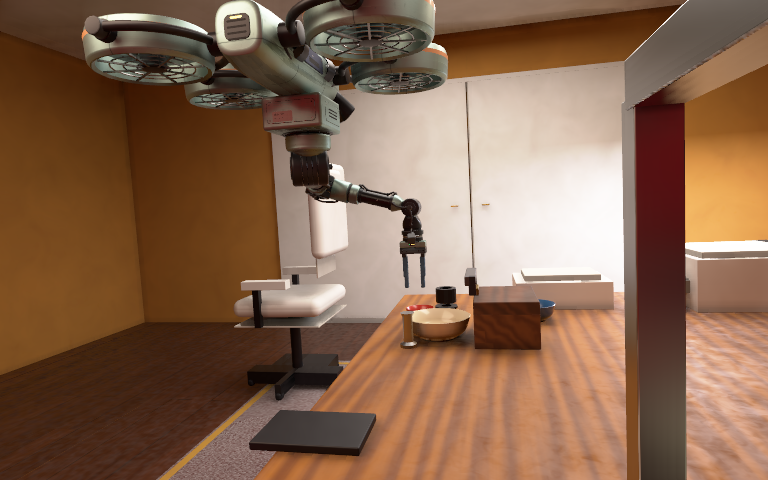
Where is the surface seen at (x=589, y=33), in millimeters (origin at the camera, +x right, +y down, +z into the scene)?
(1773, -1782, 4148)

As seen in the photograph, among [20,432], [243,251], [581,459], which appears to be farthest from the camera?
[243,251]

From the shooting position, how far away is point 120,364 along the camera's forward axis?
382.9 centimetres

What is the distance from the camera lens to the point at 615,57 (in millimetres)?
4122

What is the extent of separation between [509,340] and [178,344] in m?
3.875

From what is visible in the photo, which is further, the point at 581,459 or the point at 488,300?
the point at 488,300

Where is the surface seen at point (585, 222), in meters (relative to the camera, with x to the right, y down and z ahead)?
(1.776, -0.154, 4.238)

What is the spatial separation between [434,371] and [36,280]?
13.960 feet

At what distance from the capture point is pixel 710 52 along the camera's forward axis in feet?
0.789

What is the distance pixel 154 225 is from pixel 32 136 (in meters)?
1.416

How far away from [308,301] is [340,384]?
182.5 cm

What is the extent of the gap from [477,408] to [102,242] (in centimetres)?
489.4

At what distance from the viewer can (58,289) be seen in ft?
13.941

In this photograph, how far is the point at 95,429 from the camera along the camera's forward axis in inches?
105.20

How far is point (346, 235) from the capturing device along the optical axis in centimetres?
322.8

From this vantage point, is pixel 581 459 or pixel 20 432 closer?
pixel 581 459

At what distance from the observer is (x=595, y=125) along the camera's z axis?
13.629 feet

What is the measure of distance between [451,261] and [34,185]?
3.671 m

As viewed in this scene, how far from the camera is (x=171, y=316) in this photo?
17.140ft

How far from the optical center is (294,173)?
1193 millimetres

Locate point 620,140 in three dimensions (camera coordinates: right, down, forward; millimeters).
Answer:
(2029, -854, 4124)

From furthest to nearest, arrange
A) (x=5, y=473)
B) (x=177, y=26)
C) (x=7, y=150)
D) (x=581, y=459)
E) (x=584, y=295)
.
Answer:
1. (x=7, y=150)
2. (x=5, y=473)
3. (x=584, y=295)
4. (x=177, y=26)
5. (x=581, y=459)

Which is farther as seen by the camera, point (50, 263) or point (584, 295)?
point (50, 263)
